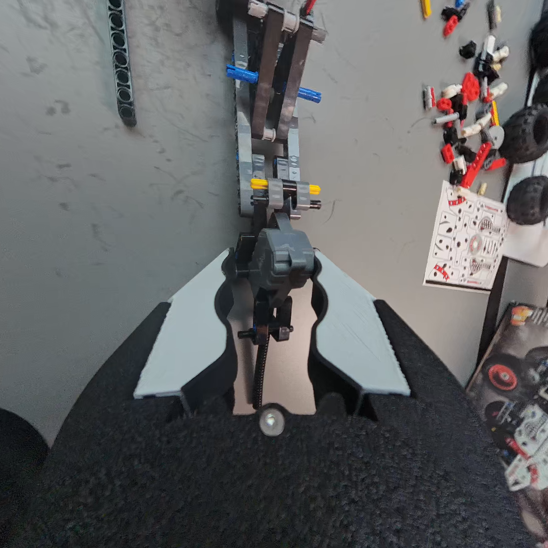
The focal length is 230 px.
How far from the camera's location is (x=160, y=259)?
0.461ft

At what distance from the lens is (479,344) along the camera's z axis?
0.31 meters

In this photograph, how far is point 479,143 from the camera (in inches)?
9.64

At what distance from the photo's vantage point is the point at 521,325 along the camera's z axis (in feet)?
0.97

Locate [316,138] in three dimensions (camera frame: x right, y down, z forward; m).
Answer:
(0.031, -0.100, 0.170)

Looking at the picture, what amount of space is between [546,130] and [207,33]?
34.9cm

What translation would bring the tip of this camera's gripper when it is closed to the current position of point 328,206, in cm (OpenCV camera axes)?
(4.3, -3.9, 3.0)

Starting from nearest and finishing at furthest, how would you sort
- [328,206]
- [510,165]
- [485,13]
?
[328,206] < [485,13] < [510,165]

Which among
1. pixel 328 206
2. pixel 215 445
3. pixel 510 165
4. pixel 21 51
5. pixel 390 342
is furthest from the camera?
pixel 510 165

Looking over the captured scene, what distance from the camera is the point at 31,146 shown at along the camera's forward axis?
0.11 meters

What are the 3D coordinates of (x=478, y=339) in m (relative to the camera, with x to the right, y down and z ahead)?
(0.269, 0.086, 0.303)

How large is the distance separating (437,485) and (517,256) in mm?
399

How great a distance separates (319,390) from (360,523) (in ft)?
0.12

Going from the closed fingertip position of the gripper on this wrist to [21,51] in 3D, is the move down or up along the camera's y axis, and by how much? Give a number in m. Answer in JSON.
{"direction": "up", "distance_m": 0.087}

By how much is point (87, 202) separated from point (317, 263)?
126 mm

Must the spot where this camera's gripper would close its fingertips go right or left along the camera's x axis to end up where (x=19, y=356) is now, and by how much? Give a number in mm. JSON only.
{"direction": "left", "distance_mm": 133}

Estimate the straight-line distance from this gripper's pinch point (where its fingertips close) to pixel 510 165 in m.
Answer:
0.33

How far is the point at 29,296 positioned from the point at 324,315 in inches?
5.85

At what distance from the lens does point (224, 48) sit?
0.452 ft

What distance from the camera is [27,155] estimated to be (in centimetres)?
11.1

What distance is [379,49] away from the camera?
7.08 inches

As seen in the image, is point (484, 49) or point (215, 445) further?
point (484, 49)

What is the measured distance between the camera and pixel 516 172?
0.899ft

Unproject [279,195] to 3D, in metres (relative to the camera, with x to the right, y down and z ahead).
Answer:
(0.003, -0.041, 0.119)

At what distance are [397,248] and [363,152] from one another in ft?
0.30

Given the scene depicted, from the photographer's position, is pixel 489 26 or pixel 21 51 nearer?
pixel 21 51

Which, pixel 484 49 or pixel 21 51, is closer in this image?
pixel 21 51
